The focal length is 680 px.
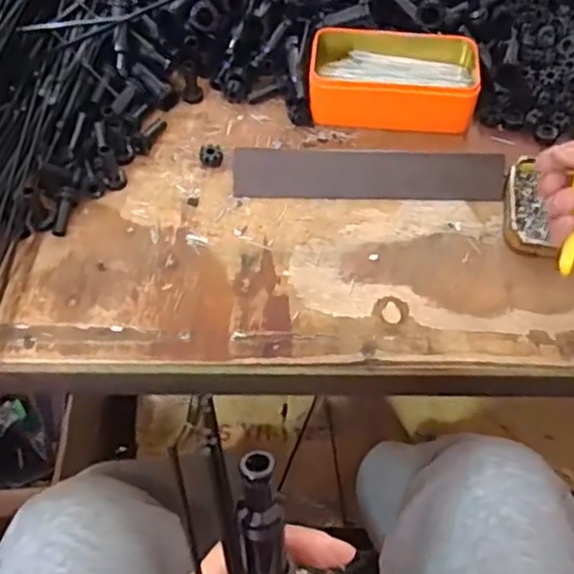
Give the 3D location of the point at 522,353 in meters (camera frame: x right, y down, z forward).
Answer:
(0.164, 0.046, 0.465)

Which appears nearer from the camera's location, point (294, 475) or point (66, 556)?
point (66, 556)

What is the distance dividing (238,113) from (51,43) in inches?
6.34

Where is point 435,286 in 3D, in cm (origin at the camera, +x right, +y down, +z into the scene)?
(11.1, -0.1, 49.9)

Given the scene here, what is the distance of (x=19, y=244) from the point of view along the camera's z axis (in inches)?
20.35

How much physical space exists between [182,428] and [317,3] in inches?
30.43

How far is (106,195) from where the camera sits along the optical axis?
1.795 ft

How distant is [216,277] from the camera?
1.656 feet

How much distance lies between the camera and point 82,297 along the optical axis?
0.498 m

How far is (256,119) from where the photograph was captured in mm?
596

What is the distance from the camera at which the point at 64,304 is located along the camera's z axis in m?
0.495

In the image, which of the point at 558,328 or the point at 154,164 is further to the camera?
the point at 154,164

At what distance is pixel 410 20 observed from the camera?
23.45 inches

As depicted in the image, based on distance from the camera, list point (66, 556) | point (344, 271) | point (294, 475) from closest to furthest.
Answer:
point (66, 556) < point (344, 271) < point (294, 475)

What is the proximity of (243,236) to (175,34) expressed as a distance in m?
0.207

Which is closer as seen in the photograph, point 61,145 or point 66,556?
point 66,556

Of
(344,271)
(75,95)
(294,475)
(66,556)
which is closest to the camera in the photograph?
(66,556)

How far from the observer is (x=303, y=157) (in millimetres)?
539

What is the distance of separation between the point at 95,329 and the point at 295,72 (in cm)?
27.0

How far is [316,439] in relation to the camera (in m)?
1.180

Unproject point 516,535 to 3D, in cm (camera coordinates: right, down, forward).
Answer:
(15.0, 16.2, 43.8)

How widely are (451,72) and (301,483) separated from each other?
0.767 metres

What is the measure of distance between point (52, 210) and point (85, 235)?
3.1 cm
